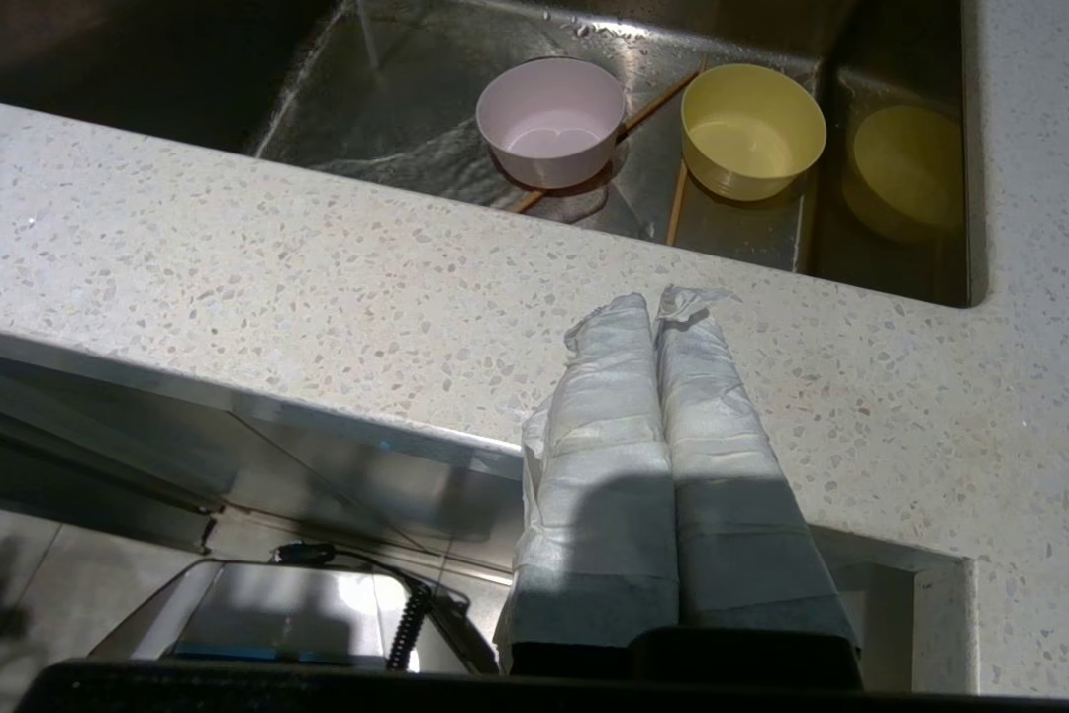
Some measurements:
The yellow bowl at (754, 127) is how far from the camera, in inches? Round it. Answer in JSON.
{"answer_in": 22}
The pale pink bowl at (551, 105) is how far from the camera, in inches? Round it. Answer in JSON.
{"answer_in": 22}
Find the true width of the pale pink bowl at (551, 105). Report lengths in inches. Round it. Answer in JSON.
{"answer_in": 5}
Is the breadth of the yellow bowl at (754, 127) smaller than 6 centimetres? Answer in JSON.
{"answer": false}
